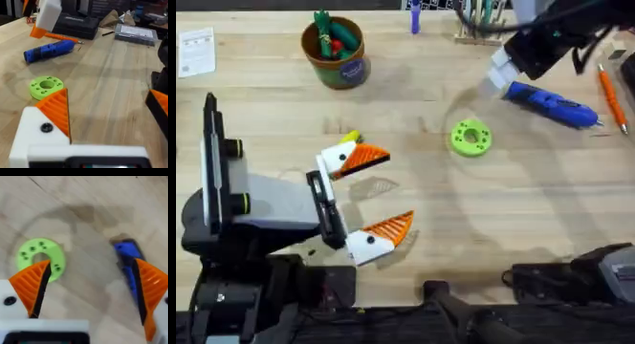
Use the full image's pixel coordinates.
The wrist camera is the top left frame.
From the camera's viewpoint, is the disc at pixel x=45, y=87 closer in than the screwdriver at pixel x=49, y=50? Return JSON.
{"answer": true}
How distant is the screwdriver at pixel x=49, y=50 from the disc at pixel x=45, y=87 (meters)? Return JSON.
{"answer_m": 0.176}
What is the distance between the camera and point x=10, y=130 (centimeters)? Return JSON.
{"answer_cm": 32.5}
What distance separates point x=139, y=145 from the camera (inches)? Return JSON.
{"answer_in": 13.7}
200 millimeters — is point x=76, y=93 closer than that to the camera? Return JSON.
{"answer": false}
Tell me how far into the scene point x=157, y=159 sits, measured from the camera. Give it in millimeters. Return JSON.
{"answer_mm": 329}
